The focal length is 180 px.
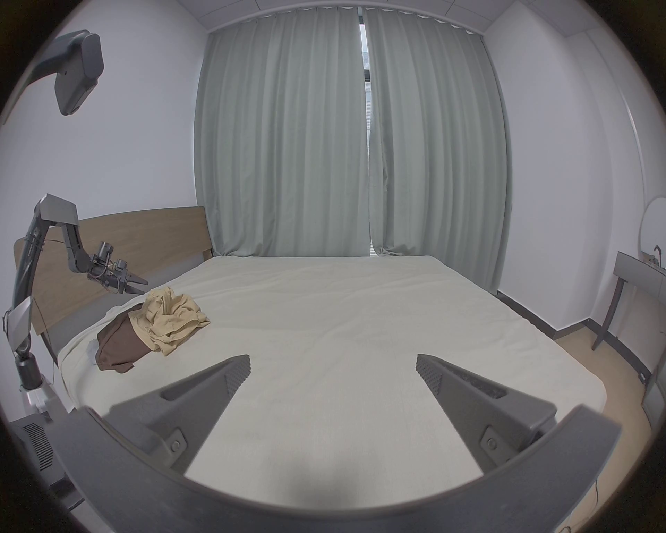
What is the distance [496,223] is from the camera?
1.239 meters

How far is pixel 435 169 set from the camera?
1.207 metres

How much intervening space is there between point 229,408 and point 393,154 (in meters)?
1.586

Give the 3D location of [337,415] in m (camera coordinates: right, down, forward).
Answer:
(0.010, 0.289, 0.290)

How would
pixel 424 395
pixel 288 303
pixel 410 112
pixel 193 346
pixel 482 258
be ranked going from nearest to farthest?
pixel 424 395 < pixel 193 346 < pixel 288 303 < pixel 410 112 < pixel 482 258

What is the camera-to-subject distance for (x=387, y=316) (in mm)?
625

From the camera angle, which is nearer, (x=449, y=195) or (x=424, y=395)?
(x=424, y=395)

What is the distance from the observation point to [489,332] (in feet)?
1.553

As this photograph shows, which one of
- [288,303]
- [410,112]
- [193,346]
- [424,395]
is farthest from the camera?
[410,112]

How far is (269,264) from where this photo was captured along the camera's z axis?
1269 mm

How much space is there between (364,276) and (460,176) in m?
1.169

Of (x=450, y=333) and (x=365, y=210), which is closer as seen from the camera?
(x=450, y=333)

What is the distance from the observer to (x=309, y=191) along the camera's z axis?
4.335 feet

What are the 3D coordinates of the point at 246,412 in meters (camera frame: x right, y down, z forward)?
(-0.178, 0.300, 0.286)

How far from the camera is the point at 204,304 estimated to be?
2.286 feet

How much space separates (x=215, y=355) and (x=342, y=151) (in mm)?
1437

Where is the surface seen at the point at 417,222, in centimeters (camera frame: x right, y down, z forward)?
(68.8, -35.8, 135.8)

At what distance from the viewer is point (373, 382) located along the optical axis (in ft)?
1.183

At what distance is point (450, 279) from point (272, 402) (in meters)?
1.070

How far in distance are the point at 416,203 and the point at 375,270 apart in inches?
26.74

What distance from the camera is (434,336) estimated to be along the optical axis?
0.498 metres

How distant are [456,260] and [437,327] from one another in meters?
1.158

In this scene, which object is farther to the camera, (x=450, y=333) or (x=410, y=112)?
(x=410, y=112)
